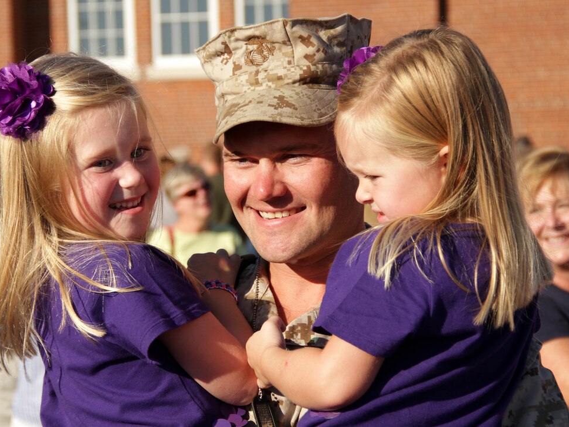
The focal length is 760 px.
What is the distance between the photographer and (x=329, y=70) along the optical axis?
2456 millimetres

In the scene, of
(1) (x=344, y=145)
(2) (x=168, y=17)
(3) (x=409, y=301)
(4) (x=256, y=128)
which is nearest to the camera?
(3) (x=409, y=301)

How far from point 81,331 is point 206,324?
33cm

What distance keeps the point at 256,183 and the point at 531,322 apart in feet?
3.04

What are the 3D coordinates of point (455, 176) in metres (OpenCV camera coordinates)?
(0.42, -0.09, 1.89)

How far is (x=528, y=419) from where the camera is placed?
2089 mm

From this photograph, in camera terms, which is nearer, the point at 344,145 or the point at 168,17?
the point at 344,145

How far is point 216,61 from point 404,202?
97cm

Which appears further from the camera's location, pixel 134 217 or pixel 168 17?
pixel 168 17

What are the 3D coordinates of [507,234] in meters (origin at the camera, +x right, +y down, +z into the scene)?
(0.54, 0.05, 1.84)

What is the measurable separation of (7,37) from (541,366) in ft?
38.1

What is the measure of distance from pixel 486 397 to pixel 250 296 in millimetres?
898

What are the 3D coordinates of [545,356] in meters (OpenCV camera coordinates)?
(1.09, 0.60, 3.18)

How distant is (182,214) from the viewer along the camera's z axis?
22.1 ft

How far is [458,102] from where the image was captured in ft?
6.16

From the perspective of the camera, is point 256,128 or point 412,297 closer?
point 412,297

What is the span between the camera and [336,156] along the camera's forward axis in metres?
2.45

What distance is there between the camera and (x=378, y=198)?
6.44 ft

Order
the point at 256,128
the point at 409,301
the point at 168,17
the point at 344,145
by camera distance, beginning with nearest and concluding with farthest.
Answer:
the point at 409,301, the point at 344,145, the point at 256,128, the point at 168,17

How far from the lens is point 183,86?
12.3 m

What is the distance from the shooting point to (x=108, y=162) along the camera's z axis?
7.47 feet

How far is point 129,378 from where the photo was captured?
2.06m

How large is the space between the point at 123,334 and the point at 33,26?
1187cm
